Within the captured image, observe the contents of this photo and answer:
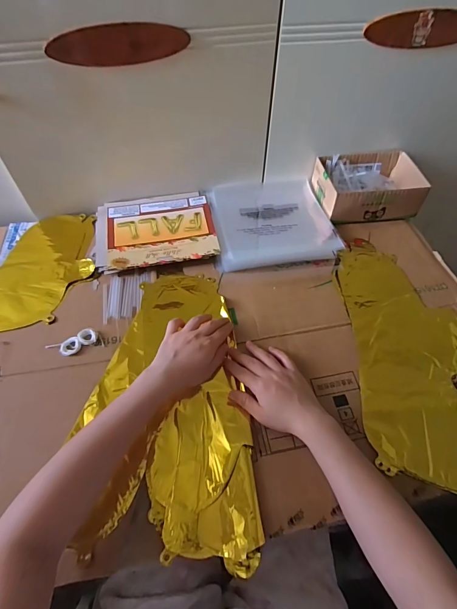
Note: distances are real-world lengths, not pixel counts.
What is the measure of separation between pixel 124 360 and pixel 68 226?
330 mm

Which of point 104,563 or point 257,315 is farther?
point 257,315

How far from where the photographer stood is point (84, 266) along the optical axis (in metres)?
0.608

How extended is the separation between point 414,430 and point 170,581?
1.290 feet

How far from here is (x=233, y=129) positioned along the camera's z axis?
70.1cm

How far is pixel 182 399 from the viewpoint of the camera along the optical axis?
481mm

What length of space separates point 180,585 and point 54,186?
26.80 inches

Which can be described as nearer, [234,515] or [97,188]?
[234,515]

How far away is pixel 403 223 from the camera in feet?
2.216

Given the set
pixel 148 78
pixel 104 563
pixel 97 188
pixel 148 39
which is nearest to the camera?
pixel 104 563

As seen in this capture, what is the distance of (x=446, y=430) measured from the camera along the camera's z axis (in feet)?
1.514

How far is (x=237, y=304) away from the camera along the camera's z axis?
56.9 centimetres

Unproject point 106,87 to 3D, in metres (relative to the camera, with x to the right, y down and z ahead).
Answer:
(-0.209, -0.373, 0.596)

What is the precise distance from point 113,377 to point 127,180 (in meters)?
0.413

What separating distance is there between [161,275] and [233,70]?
407 mm

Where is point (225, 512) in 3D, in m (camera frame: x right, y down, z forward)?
(-0.003, 0.242, 0.403)

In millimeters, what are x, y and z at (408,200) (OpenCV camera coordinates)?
(333, -193, 644)

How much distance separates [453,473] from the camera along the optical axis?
433 millimetres

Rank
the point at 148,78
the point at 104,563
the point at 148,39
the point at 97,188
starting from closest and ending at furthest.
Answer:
the point at 104,563 → the point at 148,39 → the point at 148,78 → the point at 97,188

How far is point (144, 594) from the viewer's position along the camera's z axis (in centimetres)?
47.4

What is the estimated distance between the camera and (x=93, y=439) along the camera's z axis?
14.28 inches

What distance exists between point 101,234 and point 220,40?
0.406 m
